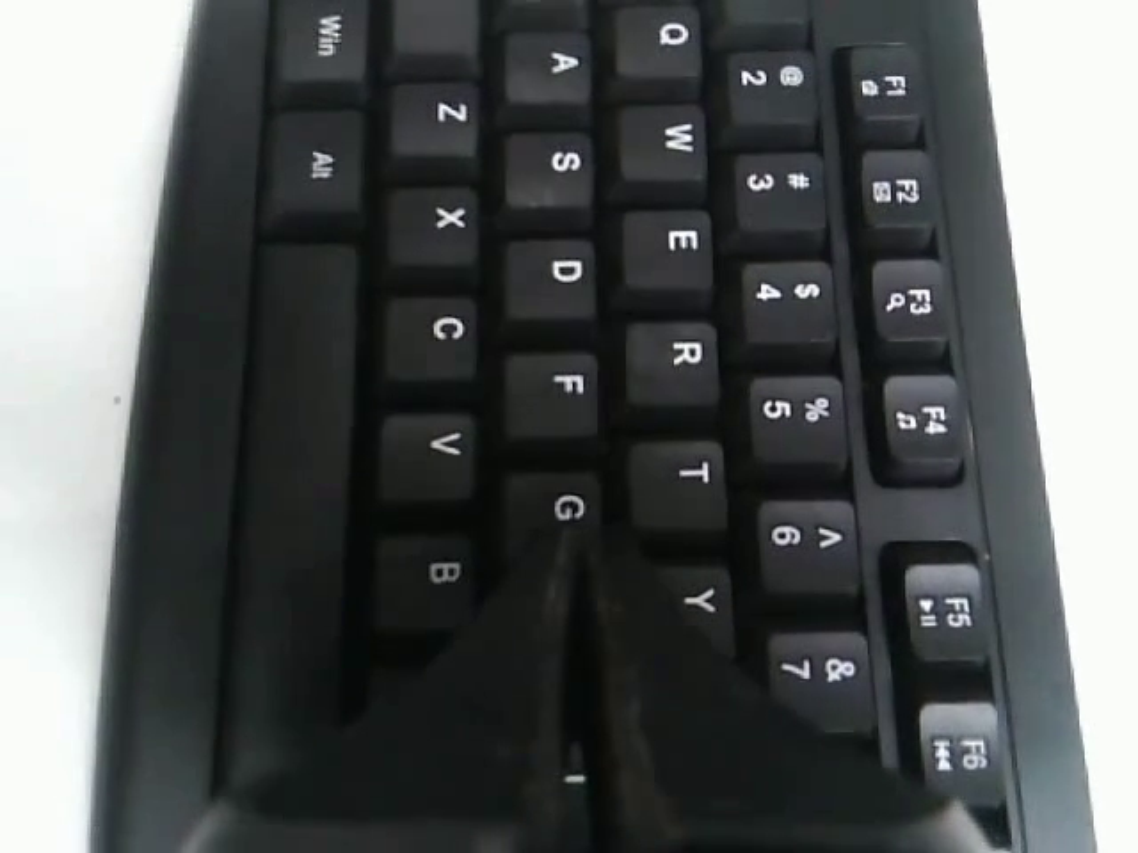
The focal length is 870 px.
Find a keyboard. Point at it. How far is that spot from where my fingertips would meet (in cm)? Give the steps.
Where the fingertips would meet: at (579, 636), depth ≈ 12.0 cm
Keyboard: at (516, 267), depth ≈ 14.0 cm
Ahead = object depth − fingertip depth = 14.0 − 12.0 = 2.0 cm
Right of the fingertips ≈ -1.0 cm
Down from the fingertips ≈ -5.3 cm
Total distance = √(ahead² + right² + down²) = √(2.0² + (-1.0)² + (-5.3)²) = 5.8 cm
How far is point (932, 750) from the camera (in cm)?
12.3
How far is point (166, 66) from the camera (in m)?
0.17
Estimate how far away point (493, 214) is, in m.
0.14
